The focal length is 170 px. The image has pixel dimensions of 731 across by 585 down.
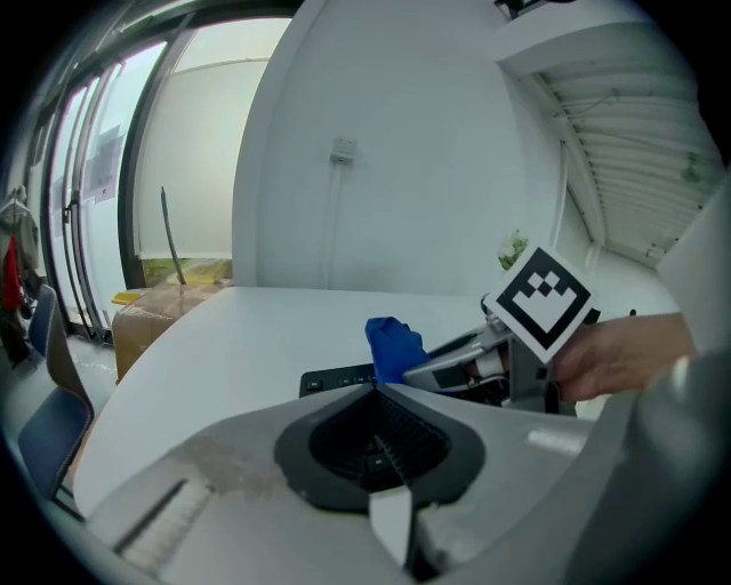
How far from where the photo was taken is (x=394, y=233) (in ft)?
2.287

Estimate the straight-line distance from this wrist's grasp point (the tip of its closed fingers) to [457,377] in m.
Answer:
0.079

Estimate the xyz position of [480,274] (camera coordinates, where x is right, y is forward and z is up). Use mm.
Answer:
(666, 919, 120)

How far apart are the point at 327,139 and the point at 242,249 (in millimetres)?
503

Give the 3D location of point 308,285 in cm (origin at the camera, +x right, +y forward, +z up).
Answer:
(-24.2, 67.9, 4.0)

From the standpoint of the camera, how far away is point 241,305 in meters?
0.368

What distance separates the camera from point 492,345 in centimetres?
11.8

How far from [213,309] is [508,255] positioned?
0.871m

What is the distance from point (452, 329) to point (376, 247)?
1.459ft

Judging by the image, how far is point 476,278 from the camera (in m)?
0.917

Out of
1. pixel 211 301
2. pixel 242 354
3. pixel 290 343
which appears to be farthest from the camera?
pixel 211 301

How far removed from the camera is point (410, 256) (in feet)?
2.471

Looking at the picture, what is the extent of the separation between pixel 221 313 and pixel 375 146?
2.449 ft

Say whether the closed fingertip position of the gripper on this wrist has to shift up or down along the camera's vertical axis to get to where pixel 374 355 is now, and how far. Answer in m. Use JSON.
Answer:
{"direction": "down", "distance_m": 0.022}

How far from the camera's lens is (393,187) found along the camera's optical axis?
0.626 meters

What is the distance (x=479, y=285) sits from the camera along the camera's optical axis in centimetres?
94.1

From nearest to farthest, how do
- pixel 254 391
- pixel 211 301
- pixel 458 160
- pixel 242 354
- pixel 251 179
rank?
1. pixel 254 391
2. pixel 242 354
3. pixel 211 301
4. pixel 251 179
5. pixel 458 160

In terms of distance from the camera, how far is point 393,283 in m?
0.779

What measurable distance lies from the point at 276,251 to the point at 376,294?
1.318 ft

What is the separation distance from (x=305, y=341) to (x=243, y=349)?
0.106 metres

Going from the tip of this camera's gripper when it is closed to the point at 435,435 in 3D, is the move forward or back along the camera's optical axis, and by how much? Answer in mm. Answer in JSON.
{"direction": "back", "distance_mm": 58}

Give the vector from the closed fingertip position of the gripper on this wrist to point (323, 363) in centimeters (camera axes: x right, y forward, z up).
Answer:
(-7.6, 13.9, -5.2)

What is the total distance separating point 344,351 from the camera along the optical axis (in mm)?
285

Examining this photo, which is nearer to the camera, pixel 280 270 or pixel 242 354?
pixel 242 354

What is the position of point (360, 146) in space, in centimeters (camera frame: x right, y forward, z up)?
(-3.1, 53.2, 56.0)

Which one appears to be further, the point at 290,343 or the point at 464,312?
the point at 464,312

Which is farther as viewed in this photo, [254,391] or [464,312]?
[464,312]
